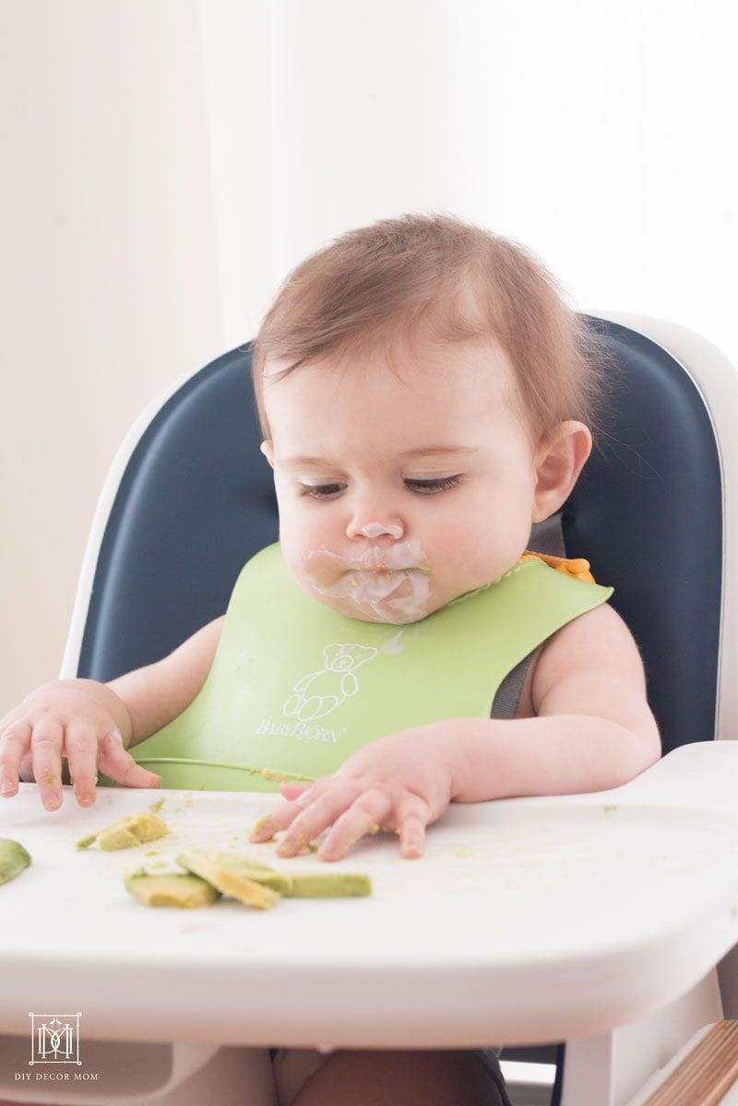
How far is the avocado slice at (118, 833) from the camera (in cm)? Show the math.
Endpoints: (77, 849), (165, 821)
Real size ≈ 3.1 cm
Apparent size = √((165 - 77)² + (849 - 821)²) = 92 px
Focal length ≈ 2690 px
Distance from the camera = focal length × real size / apparent size = 2690 × 3.1 / 92 = 90.6 cm
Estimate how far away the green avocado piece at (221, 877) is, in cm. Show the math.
Endpoints: (177, 857), (274, 905)
Real size ≈ 3.3 cm
Apparent size = √((274 - 177)² + (905 - 857)²) = 108 px
Distance from the camera = focal length × real size / apparent size = 2690 × 3.3 / 108 = 82.2 cm
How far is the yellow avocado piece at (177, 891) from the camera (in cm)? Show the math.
Endpoints: (127, 891), (216, 891)
Real size ≈ 2.7 cm
Apparent size = 216 - 127 = 89 px
Distance from the camera = focal length × real size / apparent size = 2690 × 2.7 / 89 = 81.6 cm
